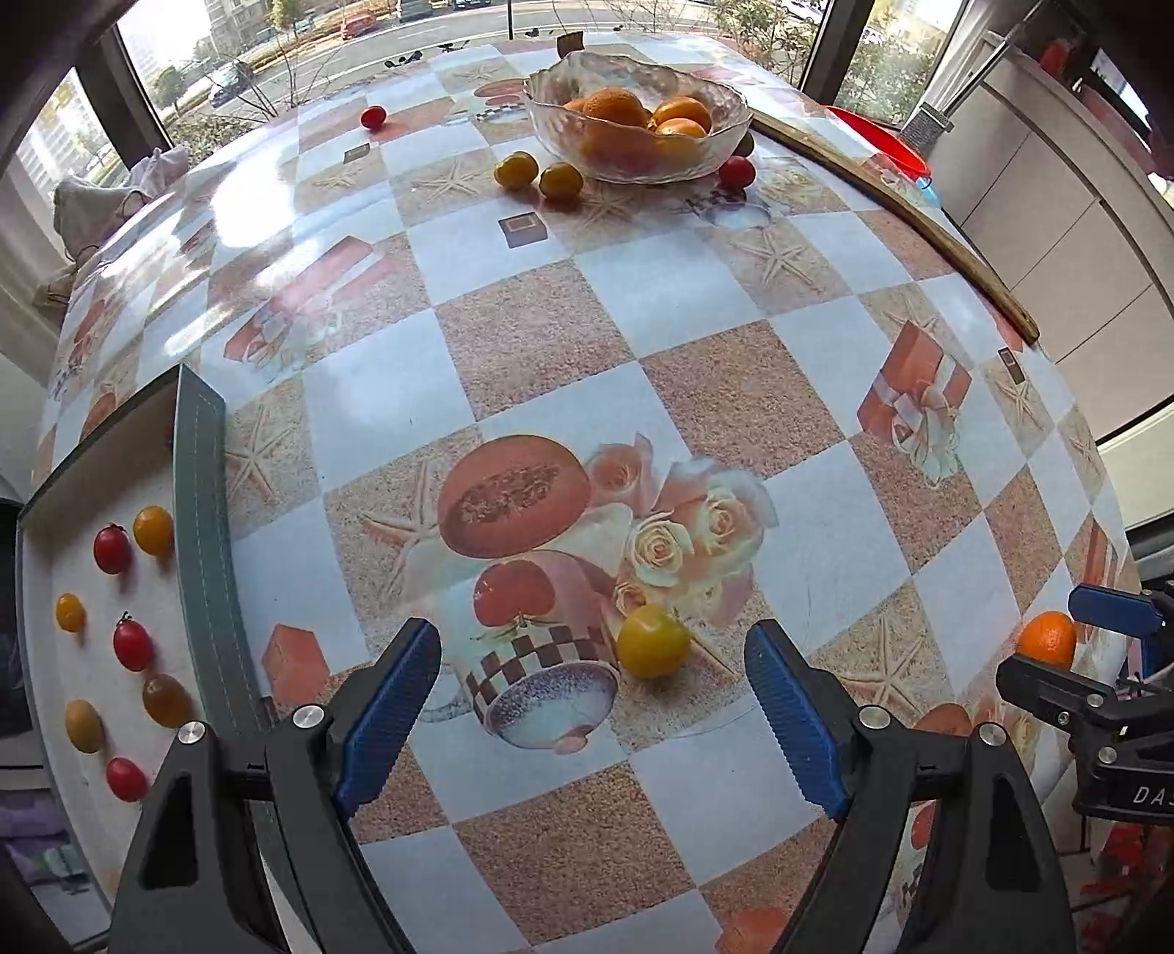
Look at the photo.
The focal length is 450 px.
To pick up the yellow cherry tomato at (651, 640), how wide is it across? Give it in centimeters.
2.2 cm

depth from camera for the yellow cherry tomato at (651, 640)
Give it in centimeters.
12.6 cm

